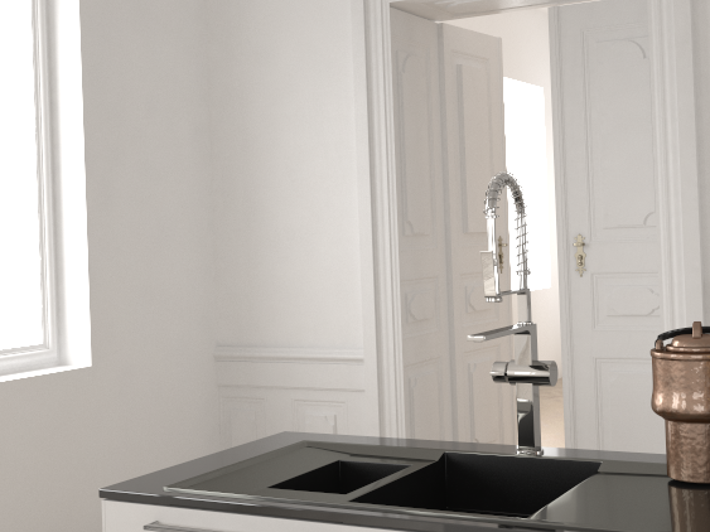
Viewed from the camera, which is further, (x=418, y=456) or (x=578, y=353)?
(x=578, y=353)

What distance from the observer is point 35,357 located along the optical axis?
4.83 meters

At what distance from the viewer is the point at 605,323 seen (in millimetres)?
5228

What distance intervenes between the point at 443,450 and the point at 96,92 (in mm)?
3129

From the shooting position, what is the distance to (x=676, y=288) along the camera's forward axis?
4466mm

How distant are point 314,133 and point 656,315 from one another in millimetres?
1816

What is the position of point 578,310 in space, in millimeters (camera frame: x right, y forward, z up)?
(1064, 5285, -212)

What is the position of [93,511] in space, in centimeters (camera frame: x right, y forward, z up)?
(-112, 490, -105)

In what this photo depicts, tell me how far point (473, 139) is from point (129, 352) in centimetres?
207

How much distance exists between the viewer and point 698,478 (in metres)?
1.96

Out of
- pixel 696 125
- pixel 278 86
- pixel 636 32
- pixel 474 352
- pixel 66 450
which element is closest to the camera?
pixel 696 125

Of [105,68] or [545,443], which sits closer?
[105,68]

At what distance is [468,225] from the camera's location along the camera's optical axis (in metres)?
5.74

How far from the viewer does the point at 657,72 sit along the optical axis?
4.48 metres

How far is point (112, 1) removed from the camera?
16.5 feet

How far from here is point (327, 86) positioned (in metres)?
5.28

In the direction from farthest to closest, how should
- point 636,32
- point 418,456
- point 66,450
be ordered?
1. point 636,32
2. point 66,450
3. point 418,456

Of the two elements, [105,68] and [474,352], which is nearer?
[105,68]

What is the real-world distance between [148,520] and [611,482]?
2.80 feet

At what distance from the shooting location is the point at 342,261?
5.28 metres

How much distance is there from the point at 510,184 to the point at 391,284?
9.58 feet

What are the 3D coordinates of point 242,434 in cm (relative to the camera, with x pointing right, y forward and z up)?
(-55, 558, -83)

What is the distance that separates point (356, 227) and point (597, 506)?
3436 mm
